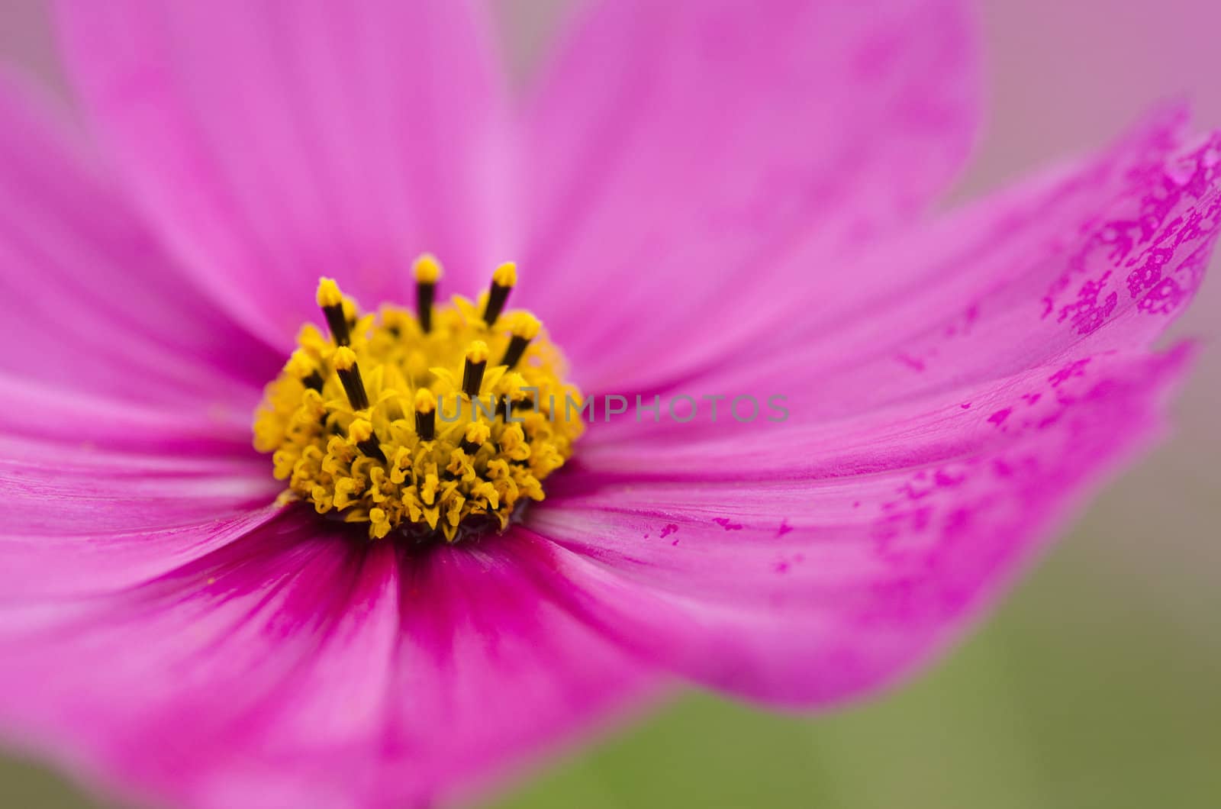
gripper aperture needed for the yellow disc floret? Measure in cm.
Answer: 1.5 centimeters.
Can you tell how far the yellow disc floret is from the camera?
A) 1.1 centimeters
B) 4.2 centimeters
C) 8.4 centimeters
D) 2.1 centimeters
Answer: C
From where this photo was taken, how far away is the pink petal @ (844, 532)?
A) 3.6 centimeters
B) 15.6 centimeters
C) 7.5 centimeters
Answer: C
